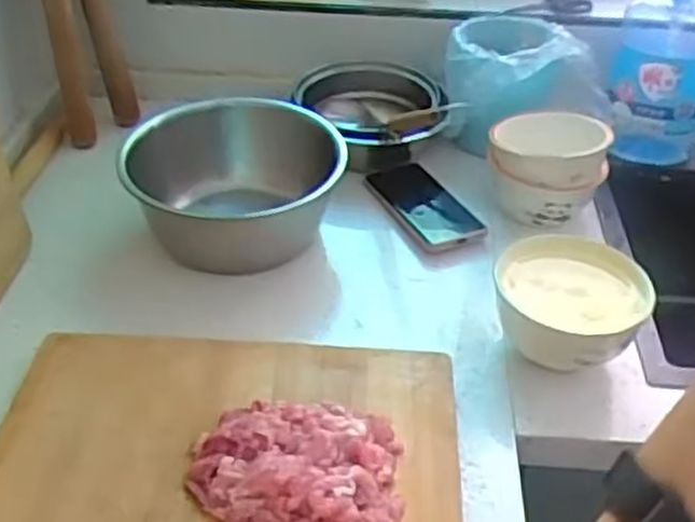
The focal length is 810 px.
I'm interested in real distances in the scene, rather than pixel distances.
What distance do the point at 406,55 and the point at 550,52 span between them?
0.189 metres

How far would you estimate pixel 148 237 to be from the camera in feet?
2.746

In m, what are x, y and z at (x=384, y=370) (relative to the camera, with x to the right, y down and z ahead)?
(0.032, 0.096, 0.708)

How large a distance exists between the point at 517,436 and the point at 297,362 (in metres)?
0.199

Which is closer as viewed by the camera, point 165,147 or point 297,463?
point 297,463

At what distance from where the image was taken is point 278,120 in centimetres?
87.5

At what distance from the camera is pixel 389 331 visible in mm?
793

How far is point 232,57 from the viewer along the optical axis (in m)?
1.028

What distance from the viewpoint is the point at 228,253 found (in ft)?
2.680

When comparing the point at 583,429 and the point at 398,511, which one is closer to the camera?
the point at 398,511

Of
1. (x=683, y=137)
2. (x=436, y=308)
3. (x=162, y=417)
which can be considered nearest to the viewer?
(x=162, y=417)

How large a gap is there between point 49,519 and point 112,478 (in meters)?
0.053

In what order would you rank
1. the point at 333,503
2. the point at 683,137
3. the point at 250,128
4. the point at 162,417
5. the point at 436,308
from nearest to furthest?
the point at 333,503 → the point at 162,417 → the point at 436,308 → the point at 250,128 → the point at 683,137

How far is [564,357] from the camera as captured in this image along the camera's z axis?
0.695 m

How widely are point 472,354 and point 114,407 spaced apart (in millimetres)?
324

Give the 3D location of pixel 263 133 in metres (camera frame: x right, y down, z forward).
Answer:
(-0.092, -0.140, 0.891)

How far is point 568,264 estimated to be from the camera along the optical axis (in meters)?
0.775

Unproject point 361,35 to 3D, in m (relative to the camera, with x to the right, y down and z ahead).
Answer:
(0.017, -0.278, 0.997)

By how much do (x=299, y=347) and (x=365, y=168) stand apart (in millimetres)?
316

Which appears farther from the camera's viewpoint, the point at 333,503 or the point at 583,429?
the point at 583,429

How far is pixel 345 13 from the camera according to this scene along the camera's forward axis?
3.247ft

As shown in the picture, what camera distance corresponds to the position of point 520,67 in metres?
0.890

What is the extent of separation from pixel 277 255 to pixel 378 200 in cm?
15.5
